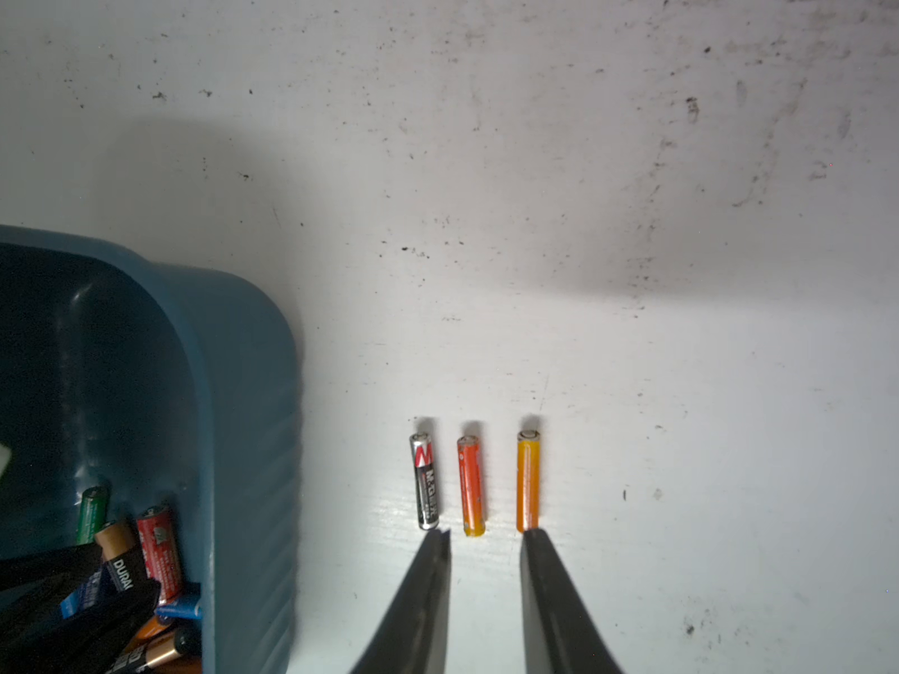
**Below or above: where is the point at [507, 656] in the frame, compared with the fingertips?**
below

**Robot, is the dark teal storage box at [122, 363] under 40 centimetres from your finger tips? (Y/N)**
Y

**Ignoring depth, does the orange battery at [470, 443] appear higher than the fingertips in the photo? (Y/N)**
Y

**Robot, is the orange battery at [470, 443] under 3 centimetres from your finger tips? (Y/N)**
N

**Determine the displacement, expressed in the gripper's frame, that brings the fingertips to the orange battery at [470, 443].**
left 0.3 centimetres, down 2.9 centimetres and forward 7.0 centimetres

